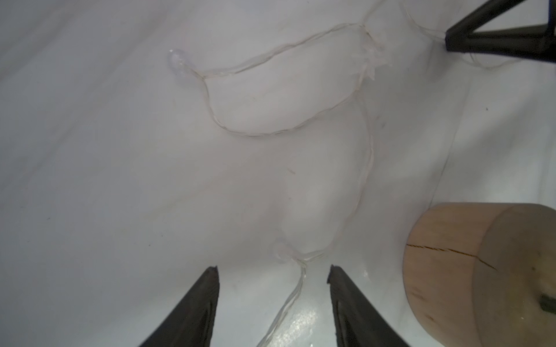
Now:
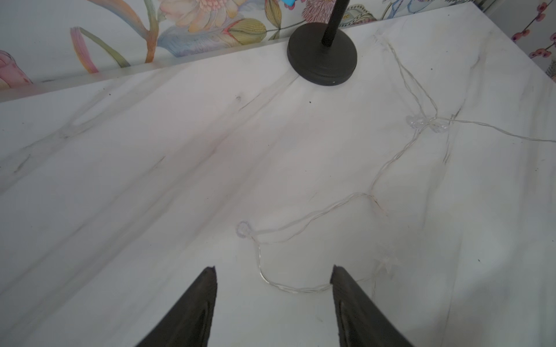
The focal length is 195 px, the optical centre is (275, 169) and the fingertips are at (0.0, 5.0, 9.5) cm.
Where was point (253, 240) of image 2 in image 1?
[194, 74]
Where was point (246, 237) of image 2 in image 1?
[183, 70]
